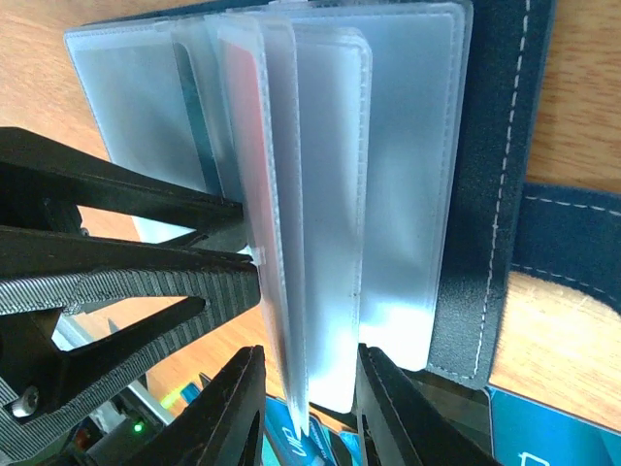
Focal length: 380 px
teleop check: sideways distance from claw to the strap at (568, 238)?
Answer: Seen from the wrist camera, the strap at (568, 238) is offset from the fingertips by 52 mm right.
